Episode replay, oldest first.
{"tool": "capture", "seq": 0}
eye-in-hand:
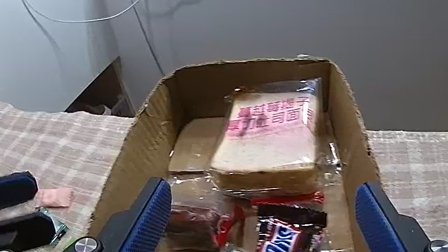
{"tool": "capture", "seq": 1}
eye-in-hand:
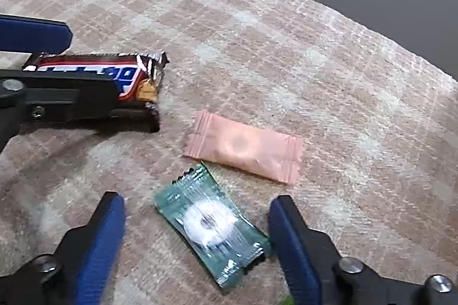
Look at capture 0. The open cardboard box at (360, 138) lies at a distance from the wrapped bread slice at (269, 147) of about 2.7 inches.
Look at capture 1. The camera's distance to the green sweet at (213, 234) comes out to 4.4 inches.
